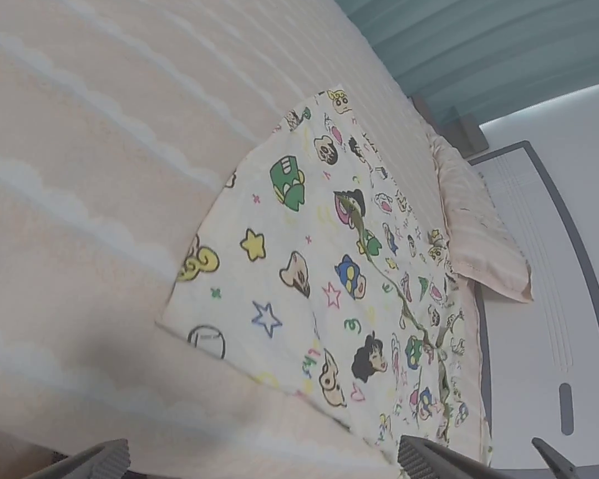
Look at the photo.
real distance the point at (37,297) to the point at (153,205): 85 mm
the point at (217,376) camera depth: 151 mm
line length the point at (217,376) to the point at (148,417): 47 mm
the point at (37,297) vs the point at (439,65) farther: the point at (439,65)
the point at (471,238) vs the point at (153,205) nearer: the point at (153,205)
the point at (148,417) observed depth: 117 mm
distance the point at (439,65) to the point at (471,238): 1169 mm
